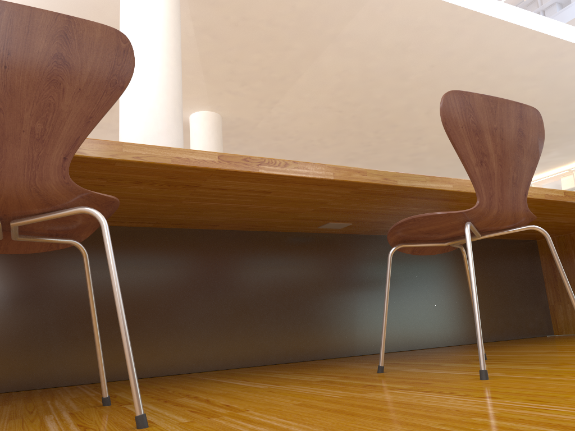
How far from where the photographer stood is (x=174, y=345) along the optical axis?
73.6 inches

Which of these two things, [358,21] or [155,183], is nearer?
[155,183]

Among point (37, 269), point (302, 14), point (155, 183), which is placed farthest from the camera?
point (302, 14)

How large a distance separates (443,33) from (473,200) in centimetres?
396

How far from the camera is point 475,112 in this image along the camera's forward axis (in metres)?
1.26

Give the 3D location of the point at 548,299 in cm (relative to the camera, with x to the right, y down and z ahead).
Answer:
(152, 49, 291)

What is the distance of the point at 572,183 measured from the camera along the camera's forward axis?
9.31 meters

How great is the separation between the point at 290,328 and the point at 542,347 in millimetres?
1002

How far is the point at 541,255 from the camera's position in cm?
296

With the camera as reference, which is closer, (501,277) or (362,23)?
(501,277)

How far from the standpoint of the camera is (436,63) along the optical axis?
579 centimetres

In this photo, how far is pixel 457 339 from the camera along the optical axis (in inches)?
99.3

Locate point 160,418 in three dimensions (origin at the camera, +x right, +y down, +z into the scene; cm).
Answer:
(-21, 34, 84)

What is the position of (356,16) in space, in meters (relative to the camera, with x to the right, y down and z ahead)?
(0.68, -1.97, 4.94)

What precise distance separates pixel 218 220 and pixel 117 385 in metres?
0.67

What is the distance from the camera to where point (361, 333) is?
2.27 metres

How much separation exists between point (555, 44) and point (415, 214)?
454 cm

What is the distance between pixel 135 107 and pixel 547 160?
25.8 ft

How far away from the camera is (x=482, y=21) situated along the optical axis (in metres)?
5.04

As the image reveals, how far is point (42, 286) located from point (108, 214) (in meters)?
0.91

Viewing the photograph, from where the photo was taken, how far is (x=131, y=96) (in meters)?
3.30

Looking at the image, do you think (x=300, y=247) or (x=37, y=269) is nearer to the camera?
(x=37, y=269)

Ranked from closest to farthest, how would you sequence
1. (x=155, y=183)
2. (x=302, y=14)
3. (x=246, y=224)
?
(x=155, y=183) < (x=246, y=224) < (x=302, y=14)
